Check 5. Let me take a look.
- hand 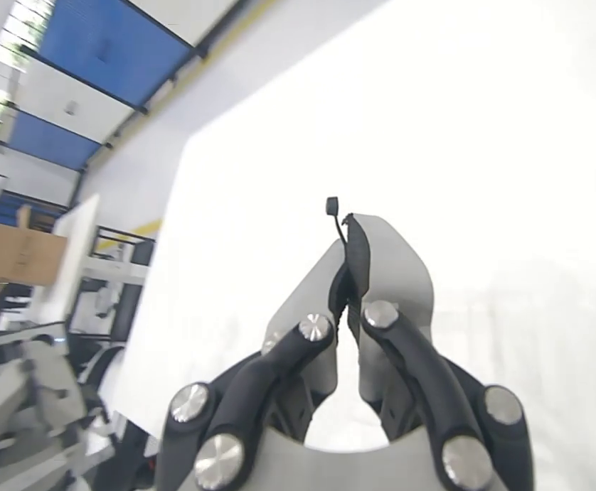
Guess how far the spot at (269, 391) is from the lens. roughly 70 mm
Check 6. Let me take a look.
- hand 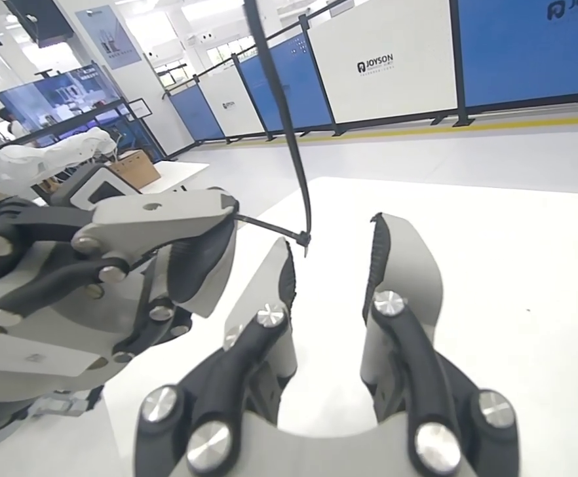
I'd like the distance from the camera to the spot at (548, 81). roughly 1610 mm
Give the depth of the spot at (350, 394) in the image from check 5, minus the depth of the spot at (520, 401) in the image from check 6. 73 mm
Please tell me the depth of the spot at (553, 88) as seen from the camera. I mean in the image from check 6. roughly 1607 mm
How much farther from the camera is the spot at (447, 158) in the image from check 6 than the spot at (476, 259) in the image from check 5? 1549 mm
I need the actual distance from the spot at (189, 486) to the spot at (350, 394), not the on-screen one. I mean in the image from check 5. roughly 244 mm
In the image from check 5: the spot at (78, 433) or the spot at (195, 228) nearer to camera the spot at (78, 433)
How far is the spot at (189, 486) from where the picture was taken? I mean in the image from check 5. roughly 58 mm
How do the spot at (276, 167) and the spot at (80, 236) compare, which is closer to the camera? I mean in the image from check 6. the spot at (80, 236)
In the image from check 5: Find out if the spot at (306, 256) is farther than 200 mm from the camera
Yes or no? yes
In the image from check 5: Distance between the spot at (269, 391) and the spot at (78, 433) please roughly 250 mm
